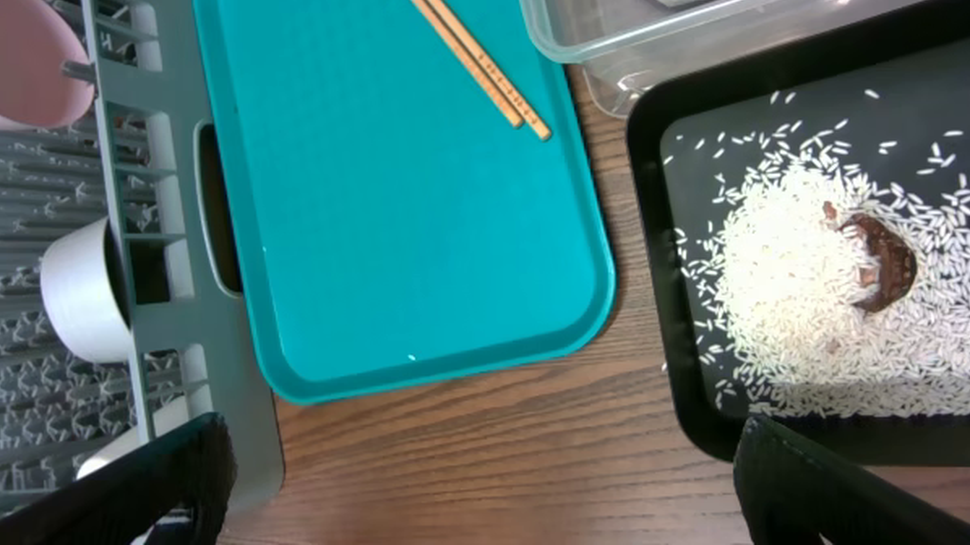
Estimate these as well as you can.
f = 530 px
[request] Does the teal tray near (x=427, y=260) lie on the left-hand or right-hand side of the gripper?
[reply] Left, I think.
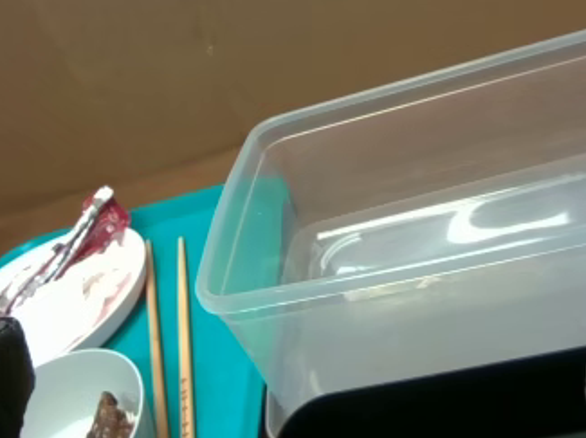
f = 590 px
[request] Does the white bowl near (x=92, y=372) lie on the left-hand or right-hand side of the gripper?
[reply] Left, I think.
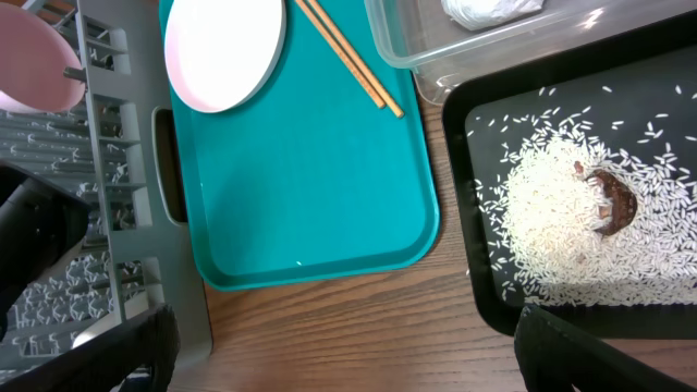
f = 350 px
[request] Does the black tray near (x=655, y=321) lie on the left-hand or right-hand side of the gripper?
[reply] Right, I think.
